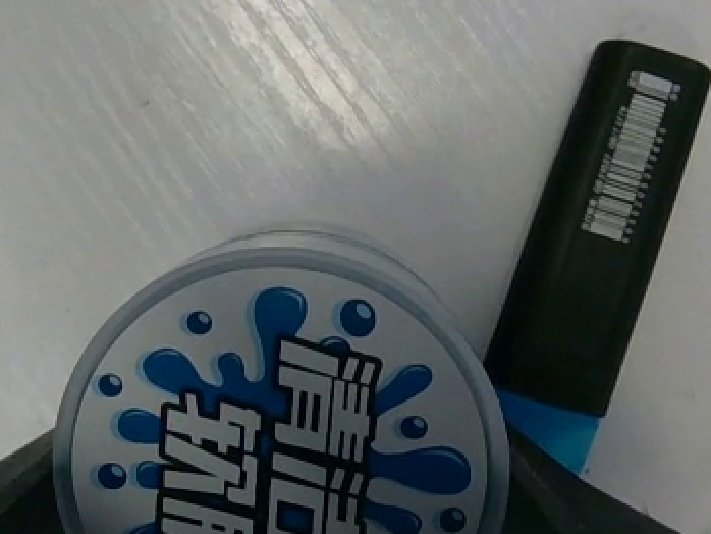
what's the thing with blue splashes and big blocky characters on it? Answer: a round container with a printed top
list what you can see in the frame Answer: A round container with a printed top, a black and blue stick-shaped item with a barcode, and dark gripper fingers at the bottom edge.
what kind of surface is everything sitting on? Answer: It's a plain, pale grey-white surface with a slight shine.
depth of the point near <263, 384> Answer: Close to 101 mm.
